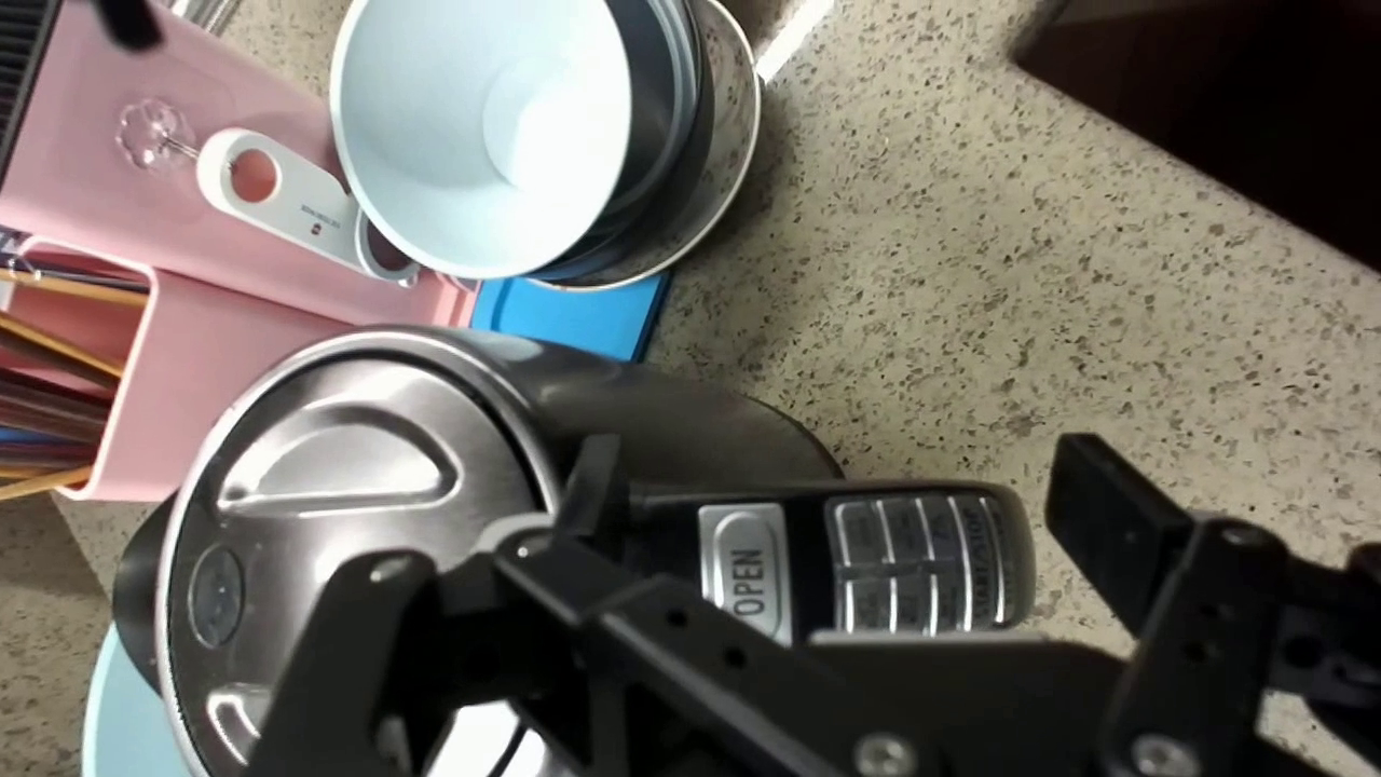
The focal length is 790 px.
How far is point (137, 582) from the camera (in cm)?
20.5
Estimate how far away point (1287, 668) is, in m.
0.11
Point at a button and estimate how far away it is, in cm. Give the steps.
Location: (899, 508)
Endpoints: (897, 499), (912, 560)
Size in the image = sqrt((912 - 897)**2 + (560 - 499)**2) = 63 px
Actual size ~ 1.3 cm
Depth = focal length * actual size / size in the image = 790 * 1.3 / 63 = 16.3 cm
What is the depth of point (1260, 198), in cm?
34.9
